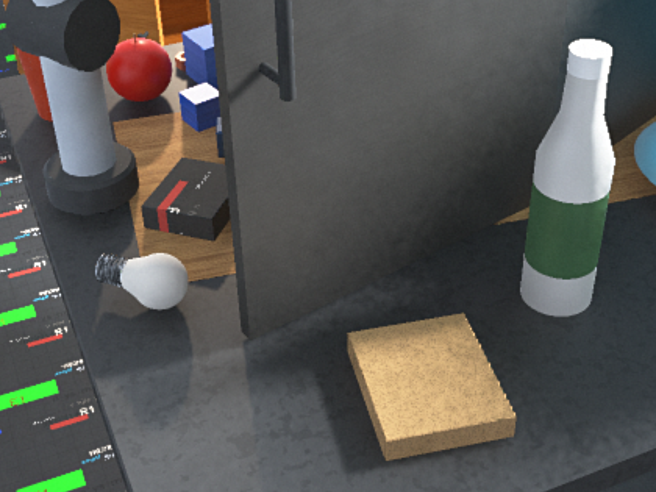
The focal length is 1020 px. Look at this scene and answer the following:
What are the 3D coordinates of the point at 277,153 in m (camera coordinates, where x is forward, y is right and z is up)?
(0.742, -0.037, 0.067)

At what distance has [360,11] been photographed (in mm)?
721

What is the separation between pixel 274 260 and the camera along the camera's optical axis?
796 mm

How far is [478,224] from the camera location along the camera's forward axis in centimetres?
93.2

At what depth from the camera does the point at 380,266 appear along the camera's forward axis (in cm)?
87.8

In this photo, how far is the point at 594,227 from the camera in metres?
0.797

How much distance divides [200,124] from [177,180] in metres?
0.134

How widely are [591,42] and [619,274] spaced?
239 mm

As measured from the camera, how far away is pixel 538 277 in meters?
0.834

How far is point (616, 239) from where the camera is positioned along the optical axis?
92.8 centimetres

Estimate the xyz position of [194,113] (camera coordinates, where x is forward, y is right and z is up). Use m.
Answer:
(1.082, -0.143, 0.142)

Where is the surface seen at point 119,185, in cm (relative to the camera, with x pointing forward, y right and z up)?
(96.8, -19.9, 5.8)

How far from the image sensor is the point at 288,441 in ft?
2.450

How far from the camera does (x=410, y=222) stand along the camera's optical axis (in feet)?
2.862
